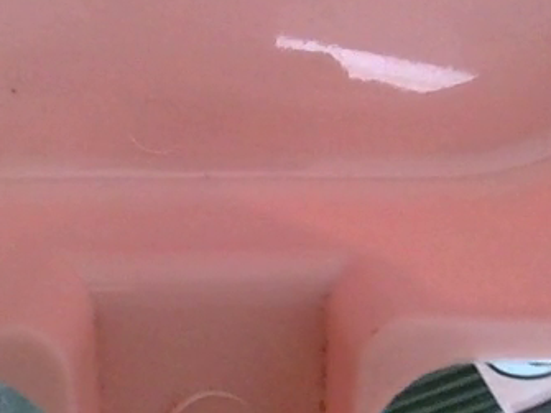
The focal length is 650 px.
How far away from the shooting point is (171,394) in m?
0.061

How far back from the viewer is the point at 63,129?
0.077 m

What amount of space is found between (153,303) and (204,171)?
0.90 inches

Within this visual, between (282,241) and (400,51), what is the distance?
31 millimetres

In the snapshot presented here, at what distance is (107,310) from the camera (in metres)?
0.059

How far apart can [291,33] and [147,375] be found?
0.044m

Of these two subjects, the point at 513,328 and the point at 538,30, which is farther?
the point at 538,30

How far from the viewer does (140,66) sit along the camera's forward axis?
0.077 m

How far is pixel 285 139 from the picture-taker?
8.0 cm

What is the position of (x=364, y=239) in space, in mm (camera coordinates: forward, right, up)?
(67, 9, -3)

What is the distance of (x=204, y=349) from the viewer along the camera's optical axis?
0.200 ft

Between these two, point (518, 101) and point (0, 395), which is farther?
point (0, 395)

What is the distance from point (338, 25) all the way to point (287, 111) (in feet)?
0.039

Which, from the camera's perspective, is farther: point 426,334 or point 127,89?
point 127,89

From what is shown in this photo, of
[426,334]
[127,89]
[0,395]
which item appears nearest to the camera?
[426,334]

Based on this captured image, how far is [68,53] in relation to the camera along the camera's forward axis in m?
0.076

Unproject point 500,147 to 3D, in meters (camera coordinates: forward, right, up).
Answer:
(0.081, 0.027, 0.007)

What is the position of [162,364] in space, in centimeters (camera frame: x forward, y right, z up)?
(6.1, -1.1, -1.5)

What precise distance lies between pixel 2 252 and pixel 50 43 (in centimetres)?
2.8

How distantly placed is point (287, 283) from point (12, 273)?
0.084 ft

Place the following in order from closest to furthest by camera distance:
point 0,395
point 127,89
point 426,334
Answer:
point 426,334 → point 127,89 → point 0,395

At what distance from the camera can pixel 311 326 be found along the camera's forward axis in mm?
62

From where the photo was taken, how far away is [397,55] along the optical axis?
0.082 metres
